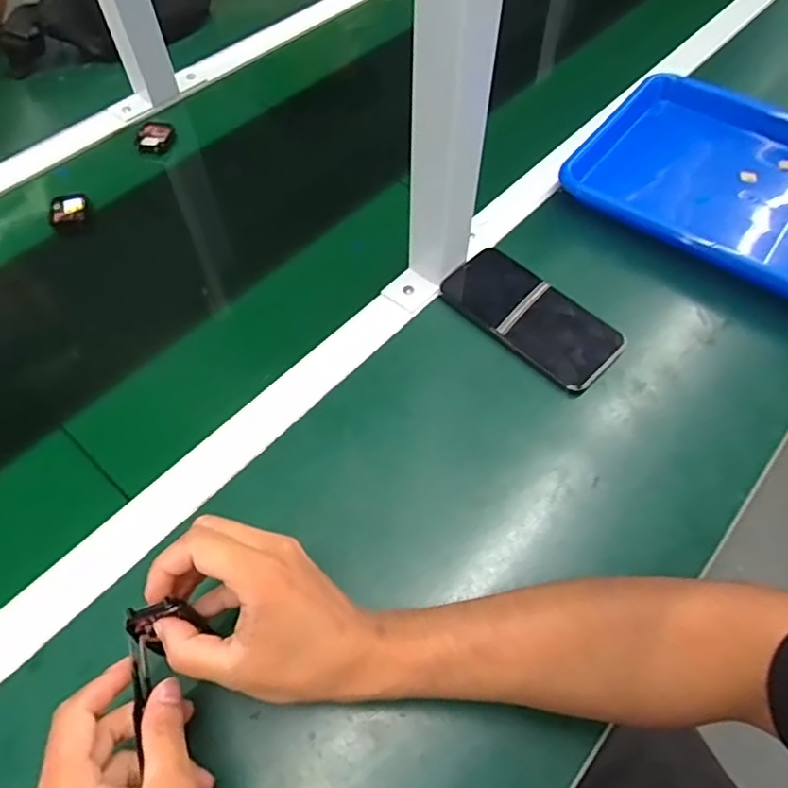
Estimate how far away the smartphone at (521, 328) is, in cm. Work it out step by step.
Edges: (460, 266), (605, 370)
Real size across the line of sight ≈ 15.9 cm
Size in pixels = sqrt((605 - 460)^2 + (370 - 266)^2) = 178 px
Focal length ≈ 590 px
Distance from the camera = focal length * real size / size in pixels = 590 * 15.9 / 178 = 52.7 cm
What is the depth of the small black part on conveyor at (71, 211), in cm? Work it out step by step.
Edges: (49, 211), (89, 211)
Real size across the line of sight ≈ 4.2 cm
Size in pixels = 89 - 49 = 40 px
Distance from the camera = focal length * real size / size in pixels = 590 * 4.2 / 40 = 62.0 cm
